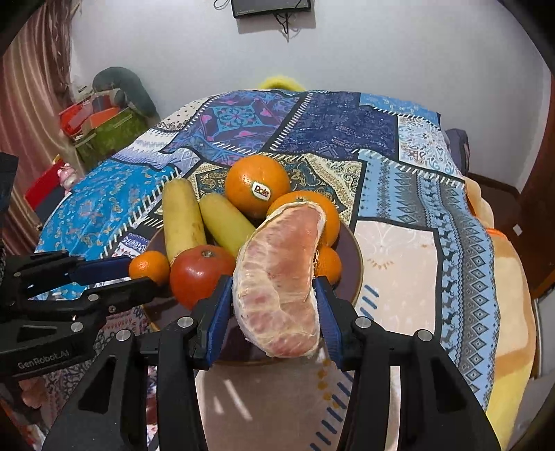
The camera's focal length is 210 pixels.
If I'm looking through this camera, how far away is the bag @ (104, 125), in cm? about 91.9 cm
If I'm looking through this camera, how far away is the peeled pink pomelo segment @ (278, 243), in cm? about 12.1 cm
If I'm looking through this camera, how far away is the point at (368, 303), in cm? about 14.8 cm
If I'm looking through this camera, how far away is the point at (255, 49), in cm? about 85.5 cm
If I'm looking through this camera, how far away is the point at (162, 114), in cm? about 123.5 cm
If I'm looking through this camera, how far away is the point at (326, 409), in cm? about 10.2 cm
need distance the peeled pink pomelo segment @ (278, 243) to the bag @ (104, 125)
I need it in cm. about 147.3 cm
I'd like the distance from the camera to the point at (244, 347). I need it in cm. about 11.5 cm
